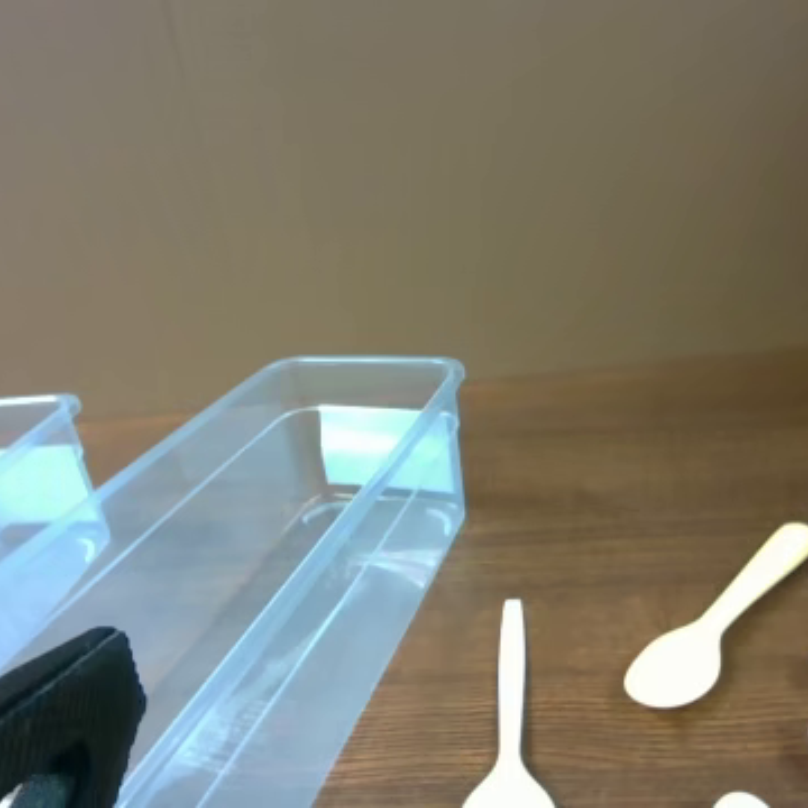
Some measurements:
- In the direction the gripper is pointing, how far off is the container near column 279, row 524?
- 30.3 cm
- sideways offset the container near column 279, row 524 vs gripper
- left 13.1 cm
